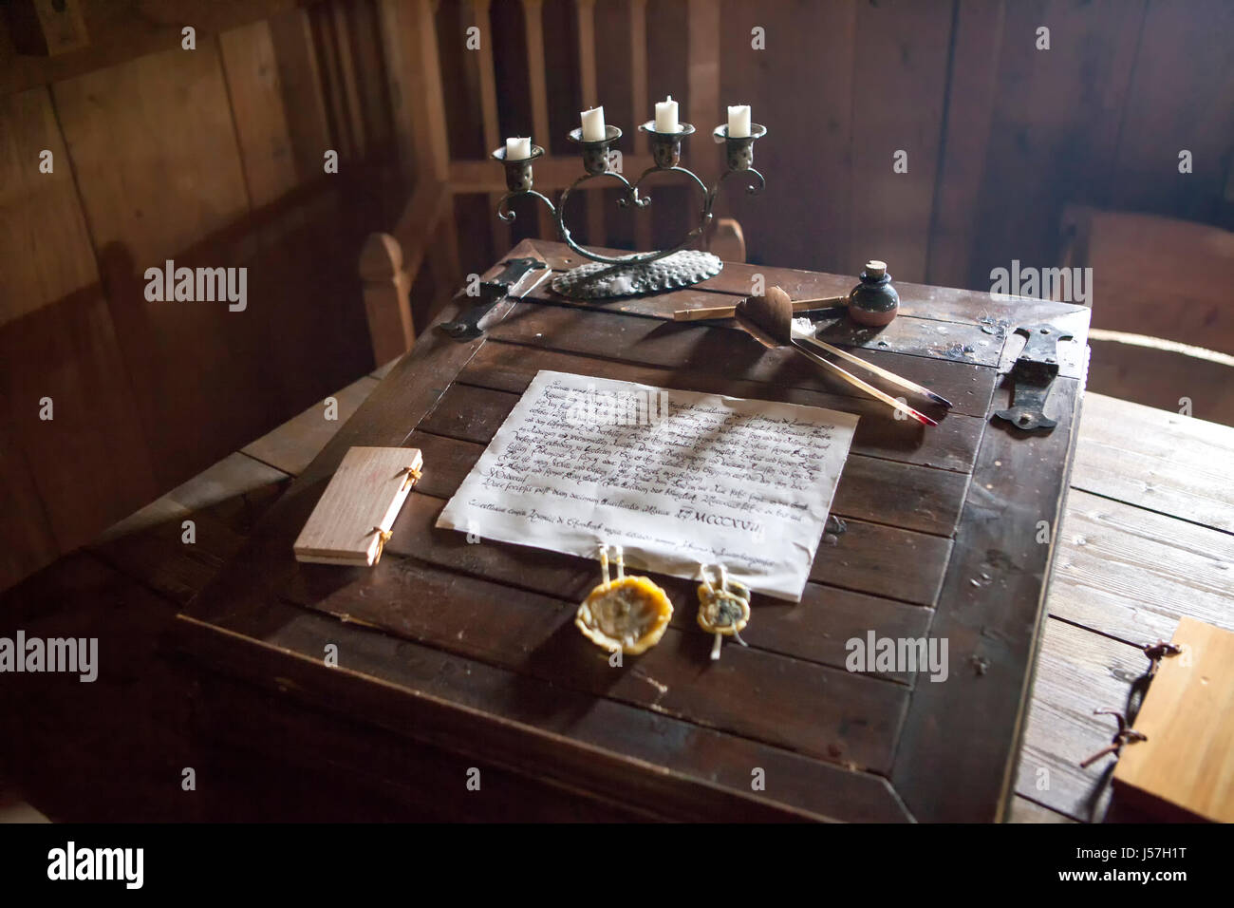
how far between the yellow wax seal near [624, 612] and the wooden writing tool near [733, 309]
[1] 1.3 ft
[2] 0.3 ft
[3] 0.6 ft
[4] 2.8 ft
=> 1
Of the two, the wooden writing tool near [733, 309] and the yellow wax seal near [624, 612], which is closest to the camera?
[1] the yellow wax seal
[2] the wooden writing tool
=> 1
I'd like the distance from the camera to the wooden desk near [667, 699].
[1] 3.2 ft
[2] 6.6 ft
=> 1
For the point at [594, 746] and the parchment document, which is farther from the camera?
[1] the point at [594, 746]
[2] the parchment document
=> 2
What's the camera depth reading for the point at [761, 321]?
[1] 4.3 ft
[2] 2.2 ft
=> 1
